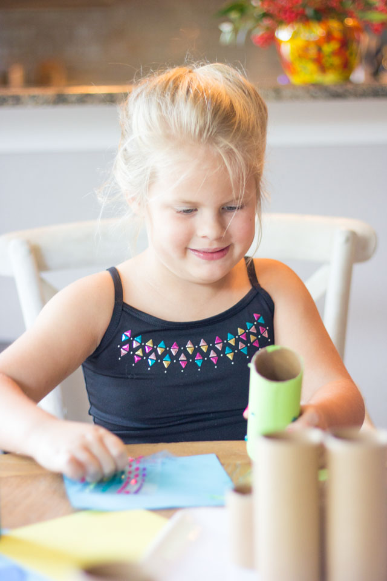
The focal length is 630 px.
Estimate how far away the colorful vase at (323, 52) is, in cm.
159.9
